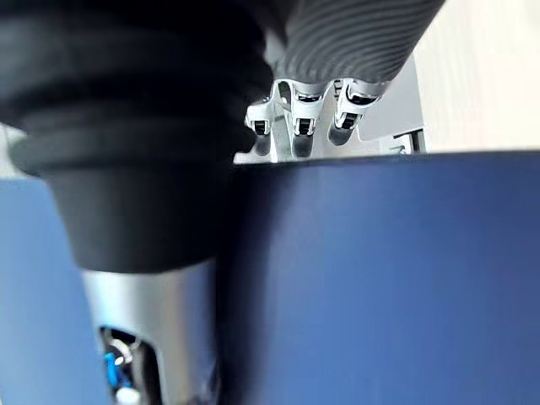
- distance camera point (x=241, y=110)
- 6 cm
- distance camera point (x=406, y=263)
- 6 cm
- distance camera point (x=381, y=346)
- 7 cm
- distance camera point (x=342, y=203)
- 7 cm
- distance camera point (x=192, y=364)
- 7 cm
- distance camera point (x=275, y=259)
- 7 cm
